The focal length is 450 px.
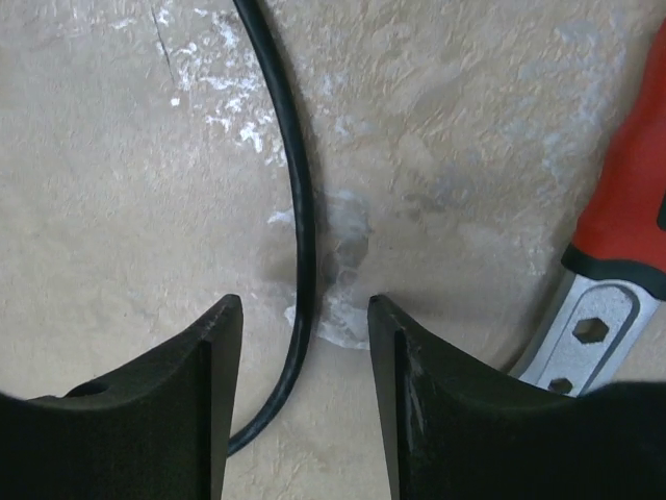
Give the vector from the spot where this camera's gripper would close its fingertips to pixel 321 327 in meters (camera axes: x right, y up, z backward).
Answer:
(0.005, 0.000, -0.016)

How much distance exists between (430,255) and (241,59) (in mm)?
83

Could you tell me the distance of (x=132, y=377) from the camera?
0.257 ft

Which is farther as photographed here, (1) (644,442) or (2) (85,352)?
(2) (85,352)

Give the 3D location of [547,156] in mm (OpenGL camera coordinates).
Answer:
(59, 26, -128)

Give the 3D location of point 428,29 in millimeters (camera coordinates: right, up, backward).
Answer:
(25, 59, -122)

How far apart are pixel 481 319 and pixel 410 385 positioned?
0.067m

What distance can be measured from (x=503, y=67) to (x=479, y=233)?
0.153 feet

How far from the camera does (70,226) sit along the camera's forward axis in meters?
0.170

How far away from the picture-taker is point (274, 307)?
16.4cm

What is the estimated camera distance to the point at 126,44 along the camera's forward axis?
140 mm

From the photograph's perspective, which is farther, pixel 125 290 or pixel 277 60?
pixel 125 290

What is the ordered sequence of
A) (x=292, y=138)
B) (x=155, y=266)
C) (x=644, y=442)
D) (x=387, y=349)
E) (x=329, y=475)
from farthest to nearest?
(x=329, y=475)
(x=155, y=266)
(x=292, y=138)
(x=387, y=349)
(x=644, y=442)

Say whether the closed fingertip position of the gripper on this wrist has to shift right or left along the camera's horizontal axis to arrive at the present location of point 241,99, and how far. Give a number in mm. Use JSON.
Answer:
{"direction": "left", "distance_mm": 19}

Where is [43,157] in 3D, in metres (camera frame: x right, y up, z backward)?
(-0.107, 0.034, -0.161)

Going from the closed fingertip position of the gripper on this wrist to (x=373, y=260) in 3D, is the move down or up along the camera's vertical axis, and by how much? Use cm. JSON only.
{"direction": "up", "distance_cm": 2.5}

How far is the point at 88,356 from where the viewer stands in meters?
0.194

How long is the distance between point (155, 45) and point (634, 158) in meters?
0.137

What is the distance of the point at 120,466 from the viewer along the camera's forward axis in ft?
0.174

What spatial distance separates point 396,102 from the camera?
13.0 centimetres

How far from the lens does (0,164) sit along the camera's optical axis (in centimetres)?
16.6

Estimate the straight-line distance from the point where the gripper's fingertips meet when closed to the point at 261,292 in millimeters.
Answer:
26

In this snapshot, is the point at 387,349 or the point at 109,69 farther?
the point at 109,69

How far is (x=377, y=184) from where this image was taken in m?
0.140

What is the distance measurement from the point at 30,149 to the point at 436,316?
0.519 feet

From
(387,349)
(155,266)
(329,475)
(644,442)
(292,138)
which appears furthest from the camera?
(329,475)

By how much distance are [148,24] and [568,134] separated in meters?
0.127
